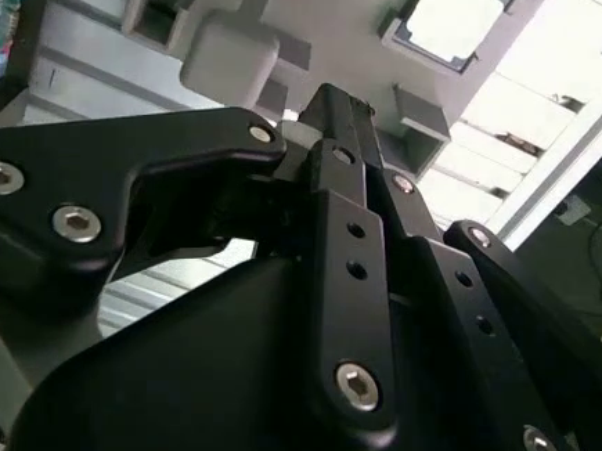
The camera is 32.4 cm above the tabletop.
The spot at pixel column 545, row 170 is 0.0 cm above the tabletop.
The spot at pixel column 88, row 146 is 25.2 cm above the tabletop.
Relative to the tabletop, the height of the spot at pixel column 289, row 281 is 26.2 cm.
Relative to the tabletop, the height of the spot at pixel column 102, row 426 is 29.4 cm.
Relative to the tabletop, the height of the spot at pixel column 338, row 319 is 27.5 cm.
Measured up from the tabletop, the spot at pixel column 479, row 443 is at 28.5 cm.
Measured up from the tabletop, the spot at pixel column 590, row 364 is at 26.4 cm.
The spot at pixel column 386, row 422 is 28.8 cm above the tabletop.
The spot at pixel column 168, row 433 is 29.2 cm above the tabletop.
